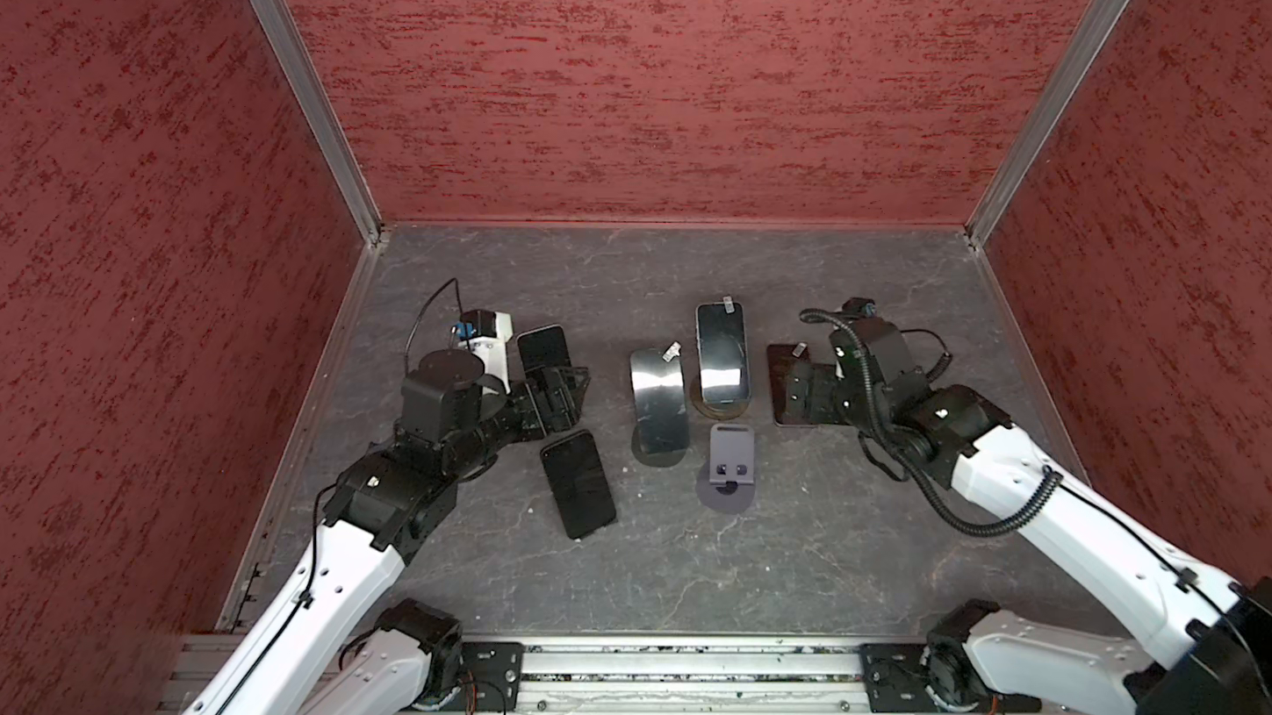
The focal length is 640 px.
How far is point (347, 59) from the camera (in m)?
0.993
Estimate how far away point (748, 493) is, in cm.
90.6
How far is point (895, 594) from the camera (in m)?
0.824
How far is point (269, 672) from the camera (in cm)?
43.2
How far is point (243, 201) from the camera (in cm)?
88.3
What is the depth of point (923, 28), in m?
0.951
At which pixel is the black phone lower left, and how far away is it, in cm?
(577, 462), 81.7 cm
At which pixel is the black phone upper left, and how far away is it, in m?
(537, 349), 0.912 m
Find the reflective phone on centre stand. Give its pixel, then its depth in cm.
(661, 437), 88.5 cm
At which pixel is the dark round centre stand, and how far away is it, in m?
(662, 460), 0.924 m
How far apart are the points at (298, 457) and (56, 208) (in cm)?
50.3
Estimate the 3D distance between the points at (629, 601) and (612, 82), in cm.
75.8
